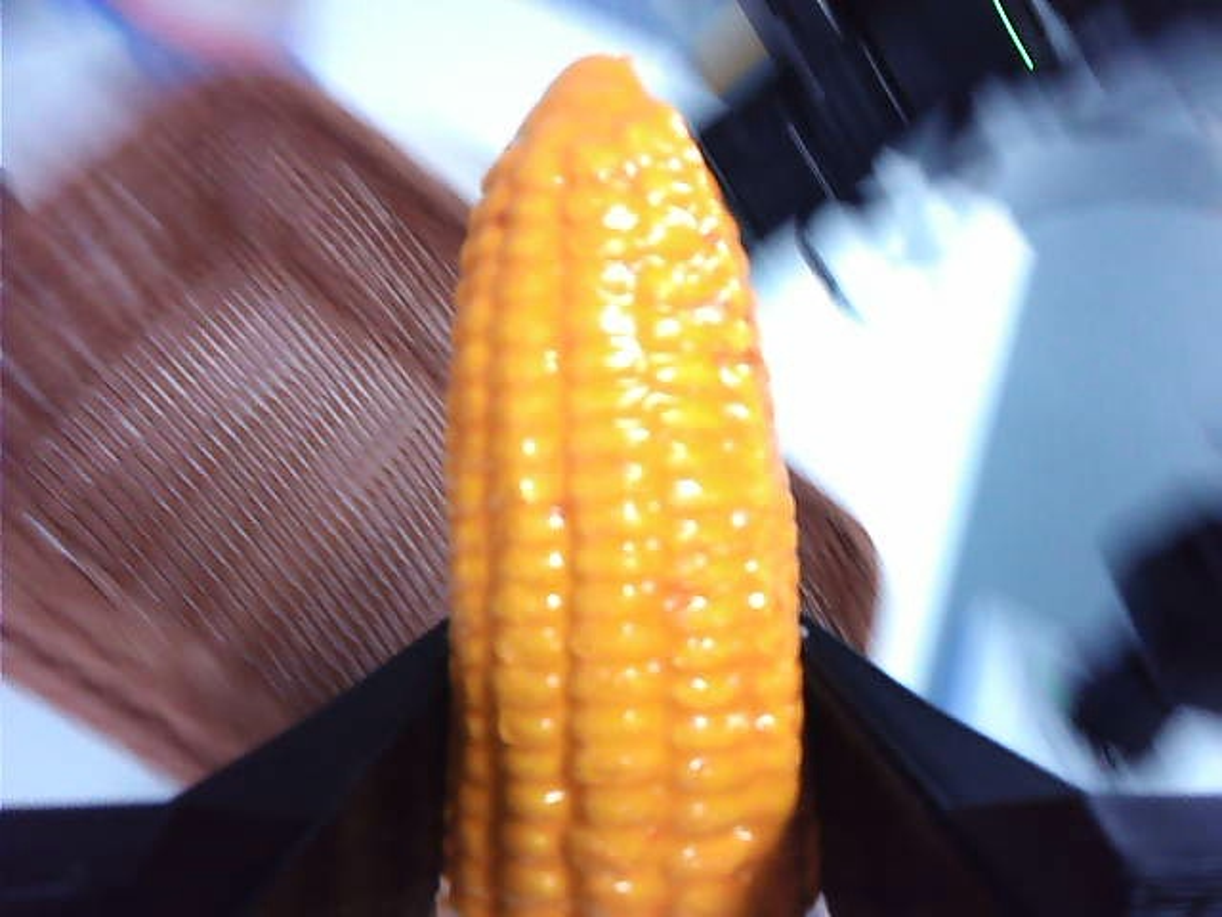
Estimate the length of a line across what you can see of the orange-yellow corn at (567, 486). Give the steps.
Physical size: about 5.0 cm
Edge pixels: (447, 486), (787, 486)
Size in pixels = 787 - 447 = 340 px
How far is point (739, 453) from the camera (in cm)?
11.9
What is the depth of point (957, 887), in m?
0.100
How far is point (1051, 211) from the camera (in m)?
0.806
